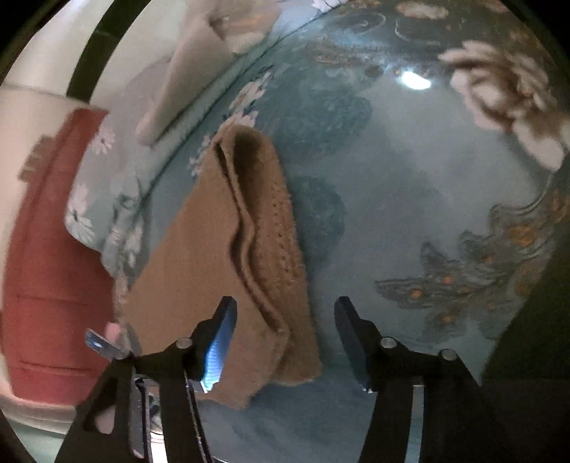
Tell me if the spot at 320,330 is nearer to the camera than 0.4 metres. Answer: yep
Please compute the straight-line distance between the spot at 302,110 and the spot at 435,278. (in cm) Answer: 21.1 centimetres
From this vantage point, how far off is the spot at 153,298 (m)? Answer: 0.313 metres
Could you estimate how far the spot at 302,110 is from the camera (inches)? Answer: 8.3 inches
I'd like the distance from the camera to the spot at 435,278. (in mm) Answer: 115 millimetres
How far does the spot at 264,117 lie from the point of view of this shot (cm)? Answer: 25.2 centimetres
